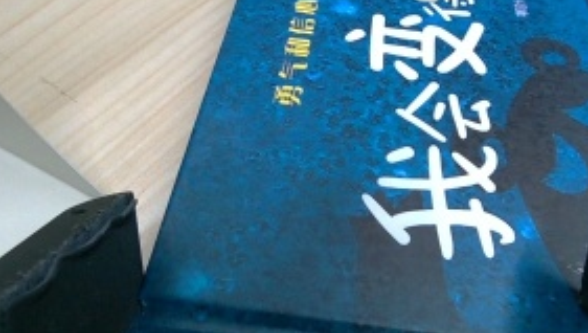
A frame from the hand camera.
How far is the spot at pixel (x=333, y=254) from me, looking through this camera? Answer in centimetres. 9.1
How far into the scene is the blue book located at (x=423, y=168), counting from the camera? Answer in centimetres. 10.2
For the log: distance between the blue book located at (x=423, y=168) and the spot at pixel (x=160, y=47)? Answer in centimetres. 13.0
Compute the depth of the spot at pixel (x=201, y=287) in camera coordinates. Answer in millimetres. 89
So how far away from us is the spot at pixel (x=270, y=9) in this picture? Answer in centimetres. 14.5
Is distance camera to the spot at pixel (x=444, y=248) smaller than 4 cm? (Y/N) N
